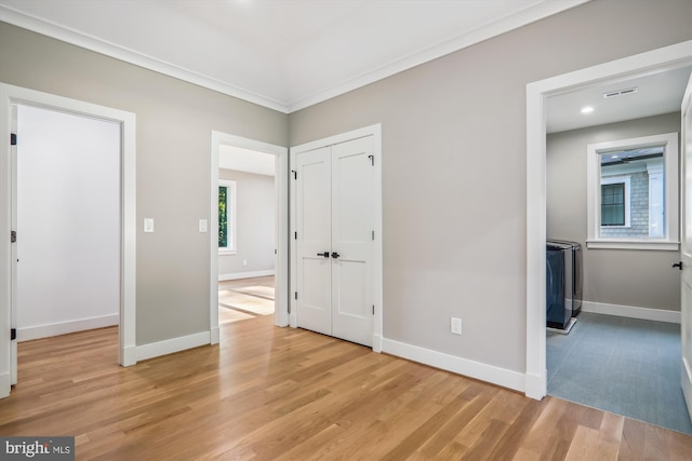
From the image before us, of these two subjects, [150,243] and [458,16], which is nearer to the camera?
[458,16]

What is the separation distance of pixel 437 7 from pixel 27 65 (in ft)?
10.2

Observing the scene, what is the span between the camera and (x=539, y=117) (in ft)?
7.77

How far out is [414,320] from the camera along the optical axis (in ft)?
10.0

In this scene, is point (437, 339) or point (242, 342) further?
point (242, 342)

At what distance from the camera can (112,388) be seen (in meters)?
2.51

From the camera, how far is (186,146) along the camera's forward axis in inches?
132

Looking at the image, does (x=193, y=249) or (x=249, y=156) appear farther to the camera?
(x=249, y=156)

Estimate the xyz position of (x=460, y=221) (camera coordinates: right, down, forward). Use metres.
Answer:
(0.95, -0.07, 2.77)

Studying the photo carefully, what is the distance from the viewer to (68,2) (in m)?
2.48

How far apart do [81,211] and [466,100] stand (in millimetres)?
4507

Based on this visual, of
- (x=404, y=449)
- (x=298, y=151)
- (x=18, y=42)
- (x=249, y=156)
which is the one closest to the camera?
(x=404, y=449)

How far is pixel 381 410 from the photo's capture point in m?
2.19

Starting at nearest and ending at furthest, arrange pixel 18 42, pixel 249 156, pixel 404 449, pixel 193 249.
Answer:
pixel 404 449
pixel 18 42
pixel 193 249
pixel 249 156

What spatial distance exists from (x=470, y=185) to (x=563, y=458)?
1.84 meters

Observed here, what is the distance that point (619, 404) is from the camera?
2264 millimetres

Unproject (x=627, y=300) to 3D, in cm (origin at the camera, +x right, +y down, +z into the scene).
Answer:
(382, 95, 452)

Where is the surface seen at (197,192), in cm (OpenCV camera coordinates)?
(-154, -39, 344)

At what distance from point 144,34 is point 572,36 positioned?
10.9 feet

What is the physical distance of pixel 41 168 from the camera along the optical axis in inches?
148

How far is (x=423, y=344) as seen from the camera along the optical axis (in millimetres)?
2992

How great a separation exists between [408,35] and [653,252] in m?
4.29

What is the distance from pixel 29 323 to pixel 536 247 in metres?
5.10
